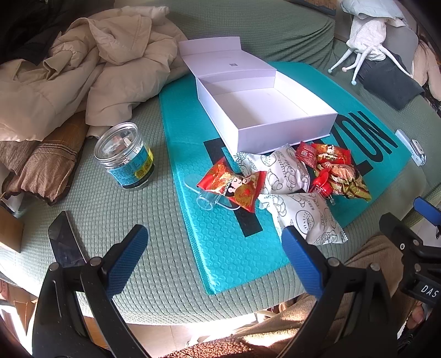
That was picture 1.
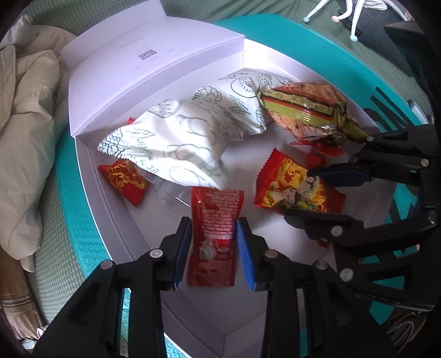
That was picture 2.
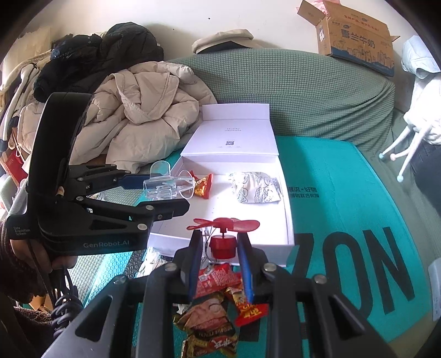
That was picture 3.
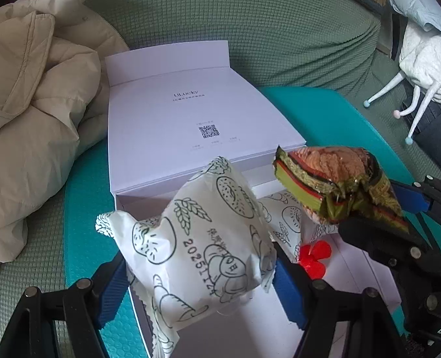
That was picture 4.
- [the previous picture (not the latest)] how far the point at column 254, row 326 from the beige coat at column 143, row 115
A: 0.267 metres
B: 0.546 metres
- B
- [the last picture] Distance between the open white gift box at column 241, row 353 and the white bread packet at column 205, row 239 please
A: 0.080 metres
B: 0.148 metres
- B
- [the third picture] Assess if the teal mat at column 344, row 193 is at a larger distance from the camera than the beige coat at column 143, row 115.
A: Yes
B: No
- B
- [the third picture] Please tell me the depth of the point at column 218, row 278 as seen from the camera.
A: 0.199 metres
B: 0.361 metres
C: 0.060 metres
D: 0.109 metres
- A
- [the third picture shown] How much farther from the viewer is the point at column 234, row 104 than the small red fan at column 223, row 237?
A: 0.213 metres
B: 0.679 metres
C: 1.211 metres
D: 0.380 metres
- D
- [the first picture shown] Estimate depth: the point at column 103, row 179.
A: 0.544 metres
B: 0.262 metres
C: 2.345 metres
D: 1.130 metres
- B
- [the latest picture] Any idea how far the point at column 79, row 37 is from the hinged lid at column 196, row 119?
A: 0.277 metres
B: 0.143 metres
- A
